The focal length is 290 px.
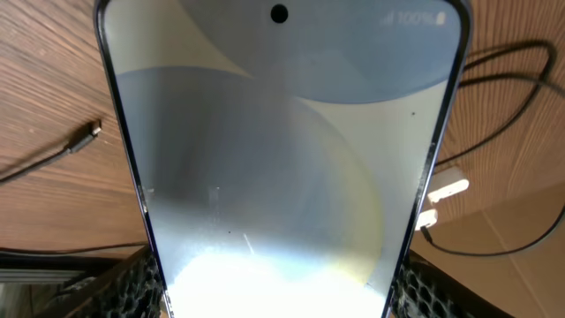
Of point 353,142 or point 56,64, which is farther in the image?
point 56,64

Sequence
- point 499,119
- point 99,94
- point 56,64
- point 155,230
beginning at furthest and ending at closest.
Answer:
point 499,119 > point 99,94 > point 56,64 > point 155,230

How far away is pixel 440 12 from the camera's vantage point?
55 millimetres

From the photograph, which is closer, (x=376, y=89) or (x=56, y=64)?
(x=376, y=89)

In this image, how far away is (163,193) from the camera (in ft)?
0.25

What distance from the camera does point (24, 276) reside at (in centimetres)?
35.3

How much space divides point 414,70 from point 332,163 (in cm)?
2.8

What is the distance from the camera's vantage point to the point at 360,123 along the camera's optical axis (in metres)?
0.07

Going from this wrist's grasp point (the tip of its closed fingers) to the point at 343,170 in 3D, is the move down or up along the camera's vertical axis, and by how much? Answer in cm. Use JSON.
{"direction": "up", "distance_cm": 3.1}

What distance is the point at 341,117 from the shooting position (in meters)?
0.07

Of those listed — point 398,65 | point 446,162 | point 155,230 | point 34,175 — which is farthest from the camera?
point 446,162

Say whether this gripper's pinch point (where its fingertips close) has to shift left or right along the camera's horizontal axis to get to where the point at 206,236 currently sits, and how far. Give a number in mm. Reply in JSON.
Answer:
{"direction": "left", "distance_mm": 21}

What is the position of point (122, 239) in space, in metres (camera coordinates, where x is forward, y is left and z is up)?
(0.369, 0.209, -0.104)

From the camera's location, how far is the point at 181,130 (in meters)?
0.07

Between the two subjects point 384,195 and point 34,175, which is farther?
point 34,175

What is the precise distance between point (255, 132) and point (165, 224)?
0.04m

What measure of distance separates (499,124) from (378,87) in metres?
0.36

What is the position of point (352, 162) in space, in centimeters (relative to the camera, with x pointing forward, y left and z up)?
(7.1, -1.7, -0.1)

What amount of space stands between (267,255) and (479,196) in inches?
26.00

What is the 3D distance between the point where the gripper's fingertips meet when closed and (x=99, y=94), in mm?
156

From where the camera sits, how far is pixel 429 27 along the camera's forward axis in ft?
0.18

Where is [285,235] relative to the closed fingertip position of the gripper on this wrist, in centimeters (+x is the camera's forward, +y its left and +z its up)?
(-1.5, -0.2, 1.3)

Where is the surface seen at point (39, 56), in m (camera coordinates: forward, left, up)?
(0.147, 0.127, 0.053)

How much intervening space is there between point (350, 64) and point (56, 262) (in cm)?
45.9

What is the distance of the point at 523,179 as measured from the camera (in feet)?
1.83

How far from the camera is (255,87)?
2.51 inches

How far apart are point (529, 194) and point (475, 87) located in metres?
0.60
